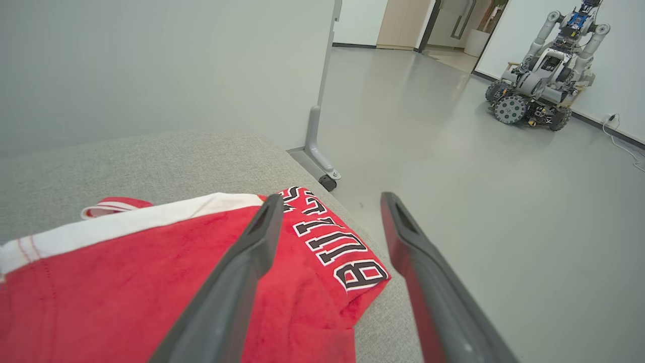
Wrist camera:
Q1. Tell me: the point at (56, 205) or the point at (268, 47), which is nearer the camera?
A1. The point at (56, 205)

Q2. Tell me the distance from the viewpoint to the point at (247, 290). In cm, please. Roughly is fine. Write numbers in words.
A2. Seven centimetres

Q3. Is the point at (264, 222) more remote from the camera than the point at (300, 62)?
A3. Nope

Q4. How far into the scene is the point at (380, 292), counting from the camera? In cm, please. Roughly is fine. Write numbers in words.
A4. Twenty-two centimetres

Q5. What's the depth of the point at (198, 84) in this frame? In cm, please. Roughly is fine. Write numbers in words.
A5. Sixty centimetres

Q6. In the actual world, the point at (56, 205) is how far from the point at (380, 292)? In cm, please. Roughly is fine. Write numbers in words.
A6. Thirty-one centimetres

